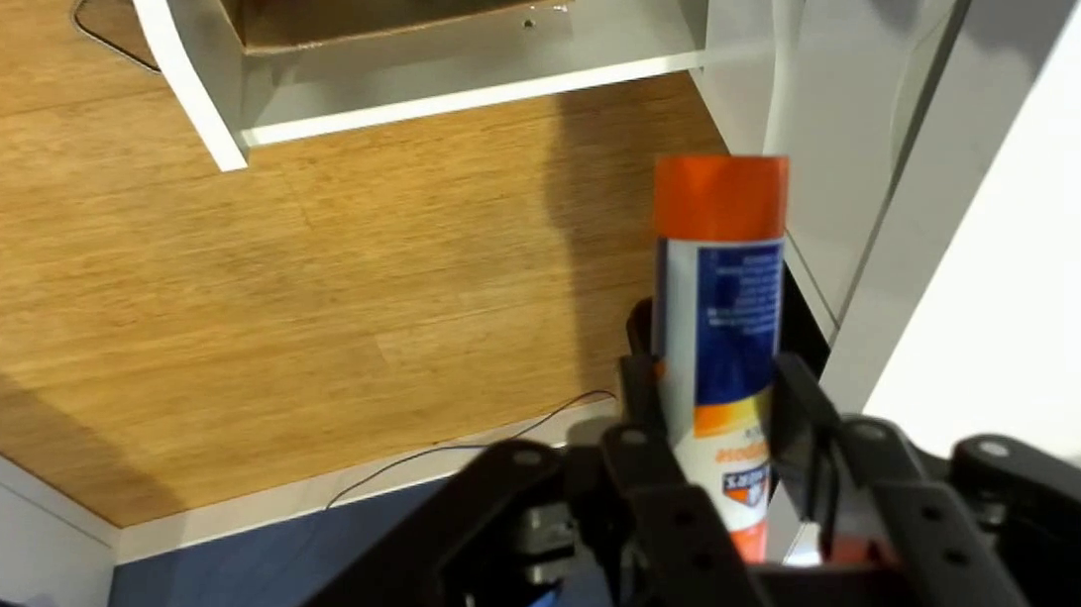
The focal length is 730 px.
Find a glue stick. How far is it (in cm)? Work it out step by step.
Pixel: (719, 191)
Endpoints: (654, 353), (773, 359)
Apparent span = sqrt((773 - 654)^2 + (359 - 353)^2) = 119 px
Actual span ≈ 2.5 cm
Distance = focal length * actual span / apparent span = 730 * 2.5 / 119 = 15.3 cm
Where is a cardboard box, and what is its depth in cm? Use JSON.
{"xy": [355, 3], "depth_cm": 44.8}
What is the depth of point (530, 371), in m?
1.465
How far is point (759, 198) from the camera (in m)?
0.142
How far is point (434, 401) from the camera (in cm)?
148.3
